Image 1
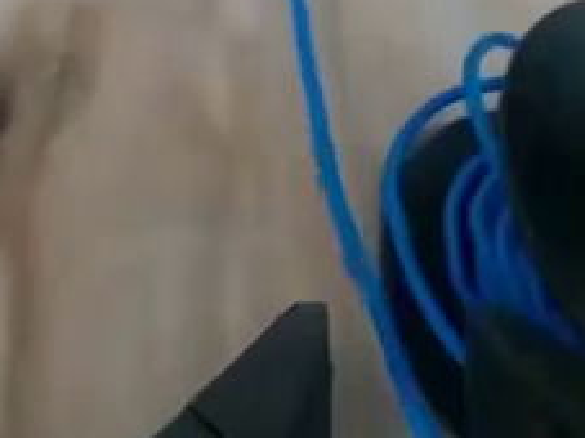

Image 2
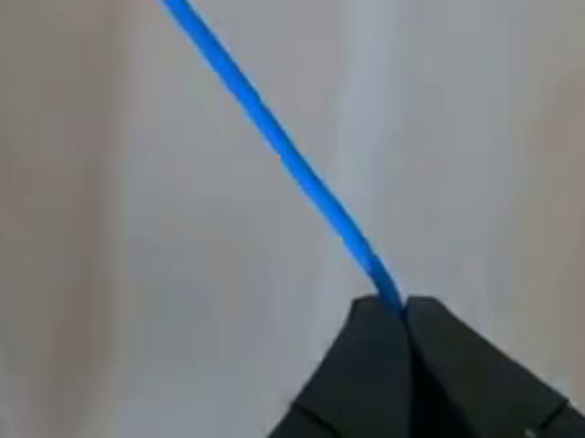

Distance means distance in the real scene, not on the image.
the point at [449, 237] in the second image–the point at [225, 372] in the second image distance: 5.0 centimeters.
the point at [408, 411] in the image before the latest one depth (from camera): 11.0 centimeters.
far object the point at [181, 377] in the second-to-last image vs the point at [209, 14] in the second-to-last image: The point at [209, 14] in the second-to-last image.
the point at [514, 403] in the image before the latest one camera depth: 8.4 centimeters.
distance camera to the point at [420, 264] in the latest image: 15.9 centimeters.
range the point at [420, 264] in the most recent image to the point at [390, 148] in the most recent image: 2.3 centimeters.
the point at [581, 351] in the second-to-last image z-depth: 8.8 centimeters.
